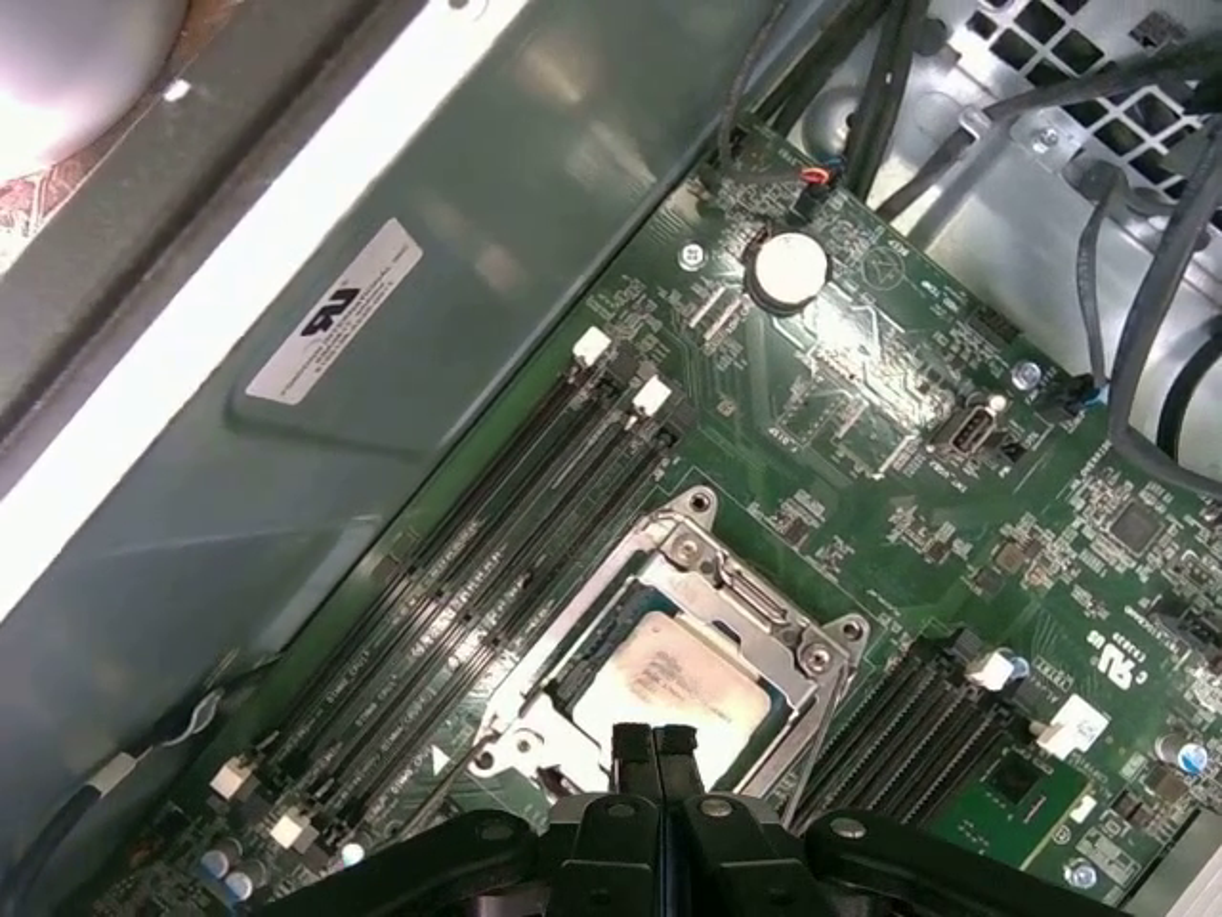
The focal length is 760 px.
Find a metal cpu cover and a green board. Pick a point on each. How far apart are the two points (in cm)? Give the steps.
Metal cpu cover: pixel (715, 654), depth ≈ 20.4 cm
Green board: pixel (821, 405), depth ≈ 21.4 cm
Difference across the image ≈ 7.5 cm
Depth difference = 21.4 − 20.4 = 1.0 cm
Total distance = √(difference across the image² + depth difference²) = √(7.5² + 1.0²) = 7.6 cm
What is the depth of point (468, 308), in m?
0.151
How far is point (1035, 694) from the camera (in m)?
0.194
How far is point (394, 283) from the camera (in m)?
0.113
